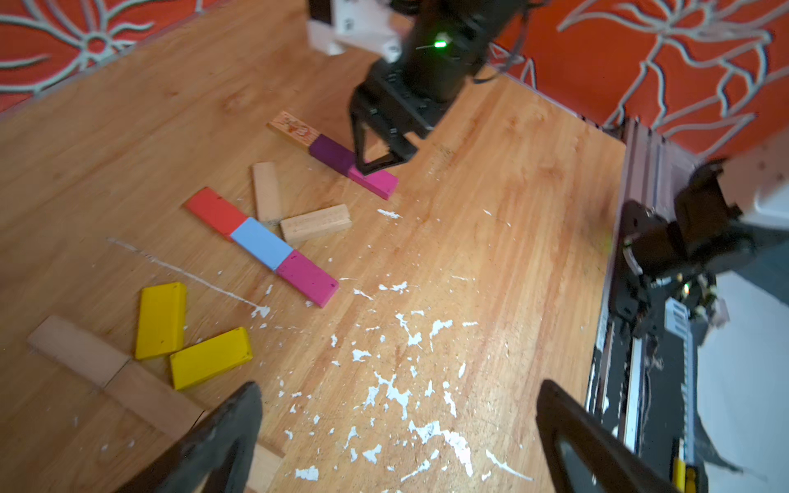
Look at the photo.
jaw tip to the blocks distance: 24.7 cm.
